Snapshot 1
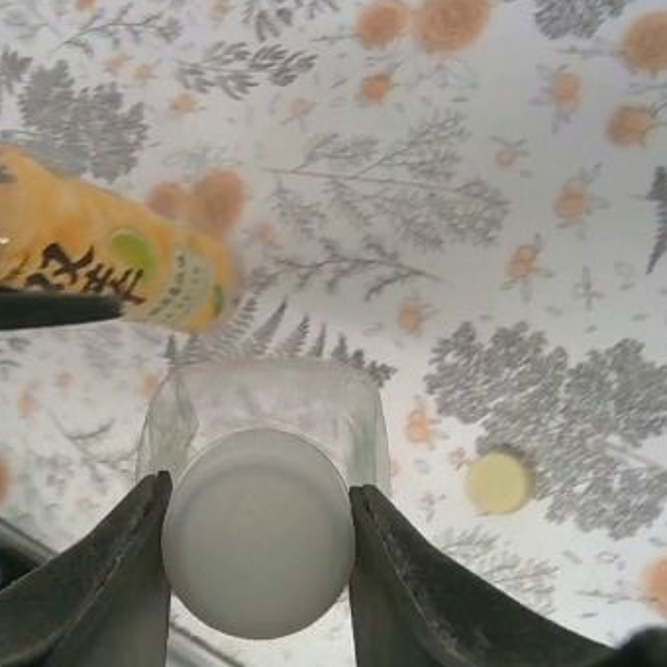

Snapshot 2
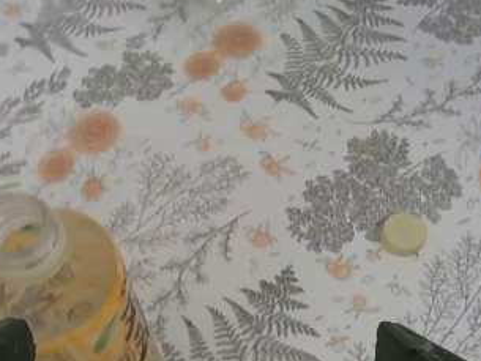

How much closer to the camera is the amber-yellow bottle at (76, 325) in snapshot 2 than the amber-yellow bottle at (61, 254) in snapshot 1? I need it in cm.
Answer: 10.9 centimeters
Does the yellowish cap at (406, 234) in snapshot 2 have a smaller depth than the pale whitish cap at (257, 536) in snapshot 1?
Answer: no
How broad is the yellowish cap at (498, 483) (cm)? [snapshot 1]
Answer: 3.3 centimeters
